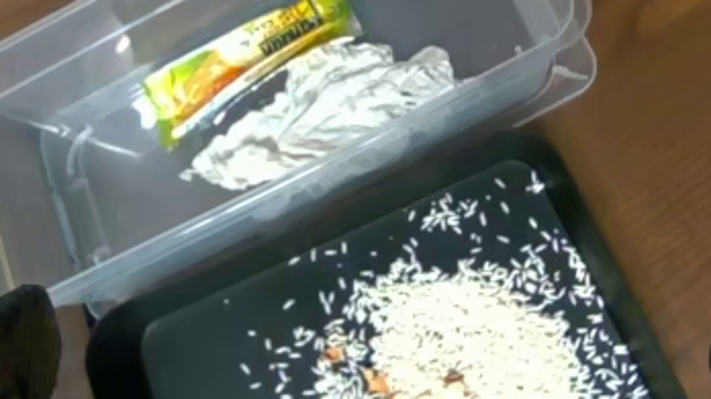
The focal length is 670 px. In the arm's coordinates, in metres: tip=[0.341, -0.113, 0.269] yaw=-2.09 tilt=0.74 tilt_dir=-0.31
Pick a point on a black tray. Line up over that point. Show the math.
Black tray: pixel (170, 348)
Where the gripper would land: (473, 317)
Offset right in the picture ~ -0.172 m
Offset up in the picture ~ -0.020 m
Picture right, in the arm's axes = (cos(yaw), sin(yaw)) = (cos(-2.09), sin(-2.09)) = (-0.496, -0.868)
Picture up, in the arm's axes = (-sin(yaw), cos(yaw)) = (0.868, -0.496)
Move = offset right * picture right + offset up * picture up = -0.172 * (-0.496, -0.868) + (-0.020) * (0.868, -0.496) = (0.068, 0.159) m
Goal = tip + move = (0.341, -0.113) + (0.068, 0.159) = (0.409, 0.046) m
Length of the move = sqrt(0.068**2 + 0.159**2) = 0.173 m
Already lined up (within 0.02 m)? 0.173 >= 0.02, so no
